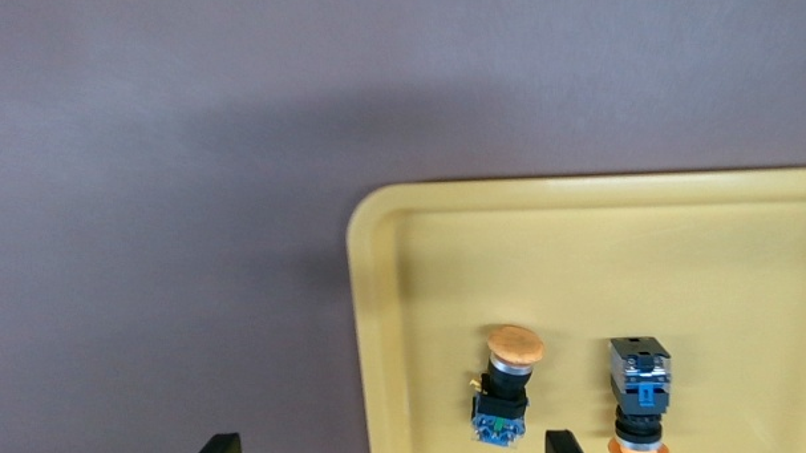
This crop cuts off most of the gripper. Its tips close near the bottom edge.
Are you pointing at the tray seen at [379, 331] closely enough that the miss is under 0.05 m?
Yes
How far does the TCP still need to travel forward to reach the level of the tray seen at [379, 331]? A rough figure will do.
7 in
